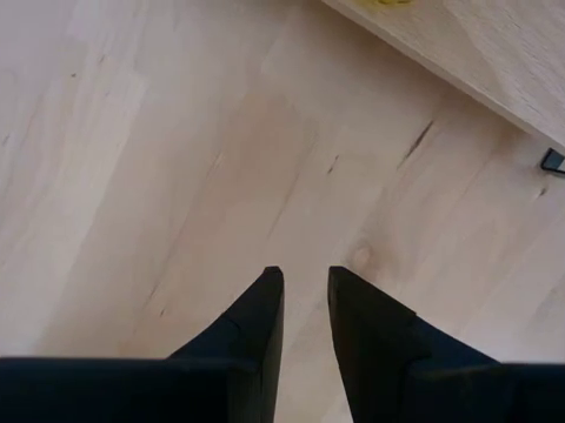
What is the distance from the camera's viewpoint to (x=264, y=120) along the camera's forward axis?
0.673 feet

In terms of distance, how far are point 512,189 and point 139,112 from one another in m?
0.220

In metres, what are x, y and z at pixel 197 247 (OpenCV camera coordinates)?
(-0.050, 0.021, 0.219)

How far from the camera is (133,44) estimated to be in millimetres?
187

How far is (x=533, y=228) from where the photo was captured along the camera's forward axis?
0.243 meters

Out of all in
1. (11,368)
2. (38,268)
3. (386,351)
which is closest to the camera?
(11,368)

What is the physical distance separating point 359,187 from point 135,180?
125 millimetres

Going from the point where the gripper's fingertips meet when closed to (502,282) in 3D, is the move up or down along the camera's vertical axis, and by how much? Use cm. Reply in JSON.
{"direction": "down", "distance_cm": 2.6}

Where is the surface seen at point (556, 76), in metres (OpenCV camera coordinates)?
(0.123, -0.061, 0.175)

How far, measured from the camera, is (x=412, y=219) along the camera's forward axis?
231 millimetres

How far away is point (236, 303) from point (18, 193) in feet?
0.591

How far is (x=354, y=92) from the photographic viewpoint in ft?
0.680

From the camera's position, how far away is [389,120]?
214 mm

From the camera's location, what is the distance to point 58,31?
0.595 feet

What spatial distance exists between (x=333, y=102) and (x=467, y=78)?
0.214 feet

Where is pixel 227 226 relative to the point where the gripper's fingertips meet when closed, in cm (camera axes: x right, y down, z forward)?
(-3.7, -1.2, 10.8)

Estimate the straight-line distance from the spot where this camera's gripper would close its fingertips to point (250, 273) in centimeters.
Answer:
12.1

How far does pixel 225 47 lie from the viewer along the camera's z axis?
193 mm

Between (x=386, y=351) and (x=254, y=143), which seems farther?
(x=254, y=143)

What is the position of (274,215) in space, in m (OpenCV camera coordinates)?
(-0.005, 0.002, 0.220)

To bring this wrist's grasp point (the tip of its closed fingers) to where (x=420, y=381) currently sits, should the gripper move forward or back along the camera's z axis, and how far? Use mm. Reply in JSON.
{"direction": "back", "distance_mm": 56}

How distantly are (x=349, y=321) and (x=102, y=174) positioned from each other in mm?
168

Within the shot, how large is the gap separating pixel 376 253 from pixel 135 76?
0.167 m

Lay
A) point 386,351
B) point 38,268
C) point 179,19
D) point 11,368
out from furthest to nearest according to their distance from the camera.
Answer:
point 38,268 → point 179,19 → point 386,351 → point 11,368

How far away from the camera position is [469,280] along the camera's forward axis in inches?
9.74

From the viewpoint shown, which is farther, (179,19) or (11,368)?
(179,19)

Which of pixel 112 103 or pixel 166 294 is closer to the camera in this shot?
pixel 112 103
